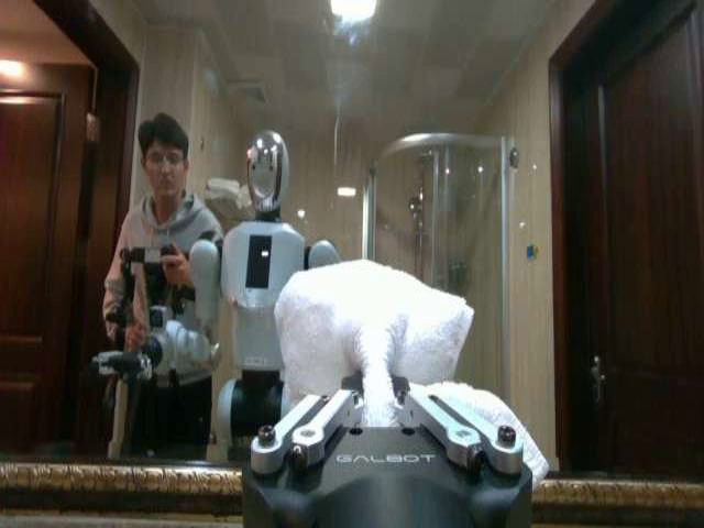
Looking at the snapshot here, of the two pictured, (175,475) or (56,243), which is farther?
(56,243)

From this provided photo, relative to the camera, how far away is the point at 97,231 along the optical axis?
1390 millimetres

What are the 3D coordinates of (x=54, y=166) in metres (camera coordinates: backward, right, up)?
(-1.346, -1.151, 0.288)

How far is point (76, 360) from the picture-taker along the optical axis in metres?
1.31

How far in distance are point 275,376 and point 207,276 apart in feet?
1.08

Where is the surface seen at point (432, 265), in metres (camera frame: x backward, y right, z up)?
(-2.078, 0.447, 0.010)

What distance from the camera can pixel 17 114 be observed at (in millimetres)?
1333

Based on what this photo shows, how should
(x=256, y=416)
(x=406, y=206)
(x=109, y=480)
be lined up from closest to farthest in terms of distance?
1. (x=109, y=480)
2. (x=256, y=416)
3. (x=406, y=206)

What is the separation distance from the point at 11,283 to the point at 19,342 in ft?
0.53

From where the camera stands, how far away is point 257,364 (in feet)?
3.65

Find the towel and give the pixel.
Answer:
[369,320]

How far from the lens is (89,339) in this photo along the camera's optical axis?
4.437 ft

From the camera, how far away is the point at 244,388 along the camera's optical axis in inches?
43.98

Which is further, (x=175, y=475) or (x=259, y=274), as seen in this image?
(x=259, y=274)

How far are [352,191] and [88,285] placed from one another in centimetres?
140.2

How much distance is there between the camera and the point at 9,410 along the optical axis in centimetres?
122.2

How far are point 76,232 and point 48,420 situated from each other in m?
0.52

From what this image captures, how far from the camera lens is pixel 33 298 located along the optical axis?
1277 mm

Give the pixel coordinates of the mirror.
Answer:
[547,242]
